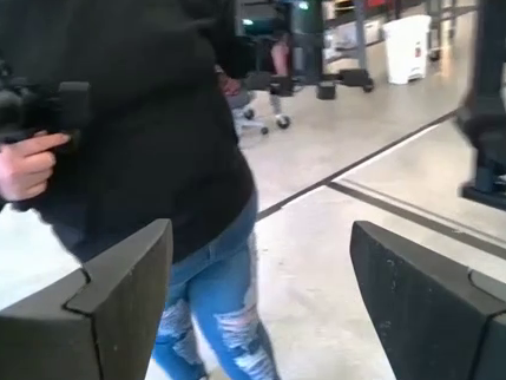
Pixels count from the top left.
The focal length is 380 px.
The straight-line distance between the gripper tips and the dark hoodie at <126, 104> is 17.3 inches.
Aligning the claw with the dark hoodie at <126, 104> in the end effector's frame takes 5.8 inches left and 1.5 inches down.
